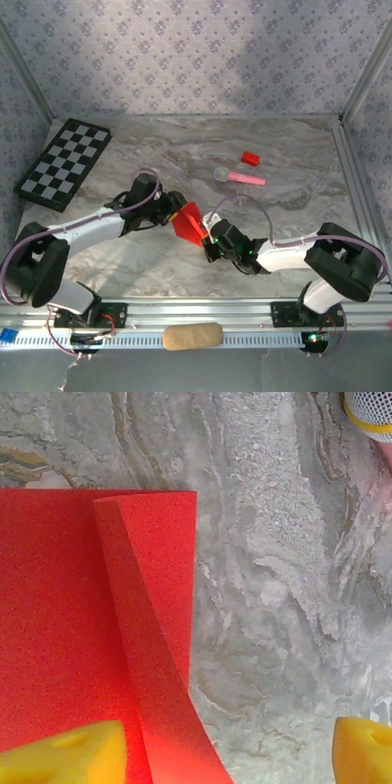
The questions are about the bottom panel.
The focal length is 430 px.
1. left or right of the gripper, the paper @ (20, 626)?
Left.
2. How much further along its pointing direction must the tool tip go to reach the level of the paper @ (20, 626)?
4.5 centimeters.
